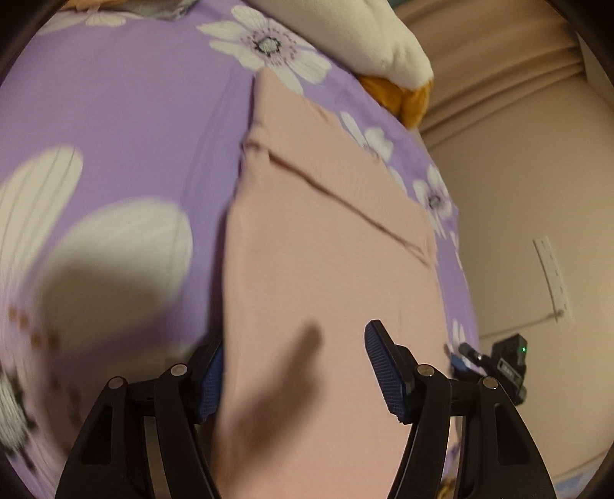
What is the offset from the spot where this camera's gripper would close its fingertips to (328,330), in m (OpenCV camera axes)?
(0.015, 0.011, 0.028)

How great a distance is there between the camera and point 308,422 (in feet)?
0.392

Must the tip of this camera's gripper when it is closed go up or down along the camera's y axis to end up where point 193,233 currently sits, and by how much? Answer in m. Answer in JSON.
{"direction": "up", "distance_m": 0.051}

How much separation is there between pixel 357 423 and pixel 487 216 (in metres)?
1.283

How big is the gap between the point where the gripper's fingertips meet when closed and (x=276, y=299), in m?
0.023

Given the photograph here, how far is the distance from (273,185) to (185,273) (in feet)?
0.310

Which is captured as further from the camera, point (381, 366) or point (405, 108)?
point (405, 108)

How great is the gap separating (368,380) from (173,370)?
14.7 centimetres

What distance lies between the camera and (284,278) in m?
0.147

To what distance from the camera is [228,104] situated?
17.5cm

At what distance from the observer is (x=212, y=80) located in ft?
0.561

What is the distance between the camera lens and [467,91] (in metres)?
0.879

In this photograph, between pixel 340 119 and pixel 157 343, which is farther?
pixel 340 119

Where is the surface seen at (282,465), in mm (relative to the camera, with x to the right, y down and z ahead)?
(-14, 111, 96)

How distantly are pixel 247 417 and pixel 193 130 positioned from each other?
18.5 centimetres

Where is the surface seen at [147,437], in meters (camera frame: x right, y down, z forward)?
(-0.070, 0.076, 0.064)

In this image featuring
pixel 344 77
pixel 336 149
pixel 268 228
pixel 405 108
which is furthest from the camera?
pixel 405 108

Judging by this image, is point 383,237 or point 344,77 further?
point 344,77

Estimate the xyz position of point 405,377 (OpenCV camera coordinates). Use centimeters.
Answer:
(3.6, 4.1, 7.4)

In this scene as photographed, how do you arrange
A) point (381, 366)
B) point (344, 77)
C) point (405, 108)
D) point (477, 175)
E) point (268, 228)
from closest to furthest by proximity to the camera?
1. point (381, 366)
2. point (268, 228)
3. point (344, 77)
4. point (405, 108)
5. point (477, 175)

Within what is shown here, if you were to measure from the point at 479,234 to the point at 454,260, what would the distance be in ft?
1.917

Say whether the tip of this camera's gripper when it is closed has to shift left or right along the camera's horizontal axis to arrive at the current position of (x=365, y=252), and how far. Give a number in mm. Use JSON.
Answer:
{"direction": "right", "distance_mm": 58}

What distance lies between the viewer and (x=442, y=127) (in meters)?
1.151

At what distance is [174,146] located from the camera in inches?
4.88

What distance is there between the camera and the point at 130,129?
102 mm

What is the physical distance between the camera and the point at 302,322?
14.5 centimetres

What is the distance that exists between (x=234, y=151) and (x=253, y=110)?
7.6cm
